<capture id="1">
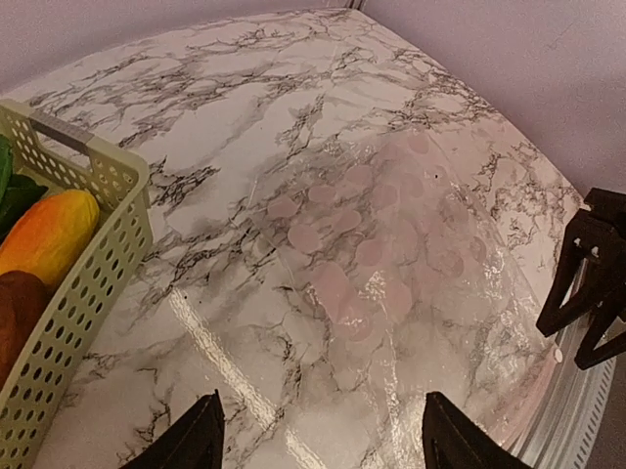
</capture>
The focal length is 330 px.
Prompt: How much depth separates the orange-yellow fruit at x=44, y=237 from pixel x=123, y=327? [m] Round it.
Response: 0.04 m

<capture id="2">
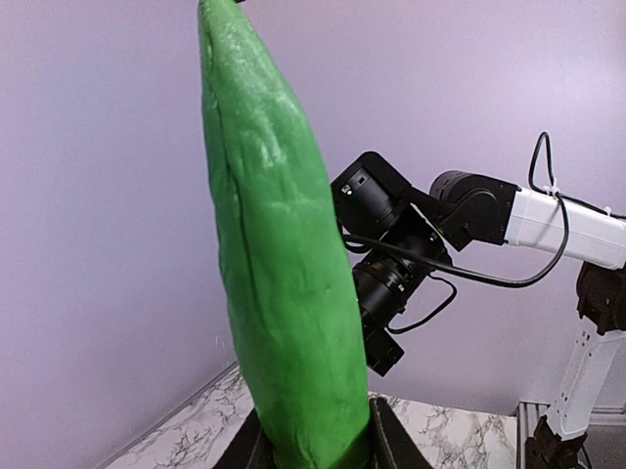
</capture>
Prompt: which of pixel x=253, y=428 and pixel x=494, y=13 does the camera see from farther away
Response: pixel x=494, y=13

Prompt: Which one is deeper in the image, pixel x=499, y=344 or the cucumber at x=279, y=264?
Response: pixel x=499, y=344

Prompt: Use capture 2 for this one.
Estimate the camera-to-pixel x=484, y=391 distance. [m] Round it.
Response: 0.63 m

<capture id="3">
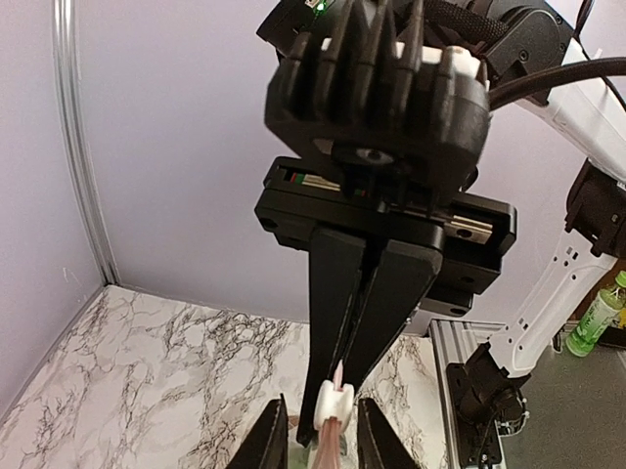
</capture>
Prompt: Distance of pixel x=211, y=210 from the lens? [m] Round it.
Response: 0.56 m

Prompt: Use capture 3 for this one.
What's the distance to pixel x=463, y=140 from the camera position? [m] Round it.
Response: 0.04 m

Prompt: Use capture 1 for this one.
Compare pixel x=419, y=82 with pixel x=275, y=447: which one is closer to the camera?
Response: pixel x=275, y=447

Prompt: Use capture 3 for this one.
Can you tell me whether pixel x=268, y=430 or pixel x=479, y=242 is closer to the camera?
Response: pixel x=268, y=430

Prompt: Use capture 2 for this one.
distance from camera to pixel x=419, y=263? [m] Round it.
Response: 0.28 m

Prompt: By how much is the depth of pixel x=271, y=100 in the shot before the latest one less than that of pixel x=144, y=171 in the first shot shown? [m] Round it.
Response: 0.13 m

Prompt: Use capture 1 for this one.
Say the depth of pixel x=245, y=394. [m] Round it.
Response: 0.21 m

